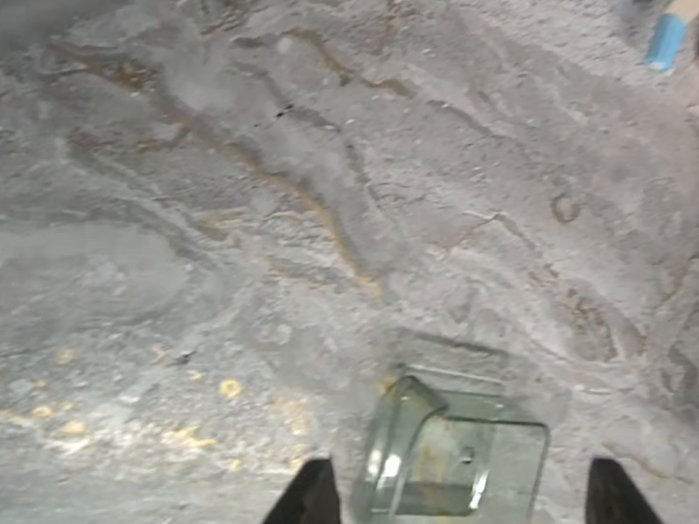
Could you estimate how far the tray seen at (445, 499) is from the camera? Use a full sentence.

The range from the camera to the tray seen at (445, 499) is 23.7 centimeters.

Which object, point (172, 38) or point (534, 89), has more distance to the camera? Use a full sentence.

Depth comparison of point (172, 38) and point (534, 89): the farther is point (534, 89).

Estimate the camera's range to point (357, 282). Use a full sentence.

Relative to the camera, point (357, 282) sits at a depth of 20.8 centimeters.

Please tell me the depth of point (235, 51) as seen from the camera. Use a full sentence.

The depth of point (235, 51) is 18.1 centimeters.

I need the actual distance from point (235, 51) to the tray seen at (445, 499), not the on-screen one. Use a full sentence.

The distance from point (235, 51) to the tray seen at (445, 499) is 17.0 centimeters.

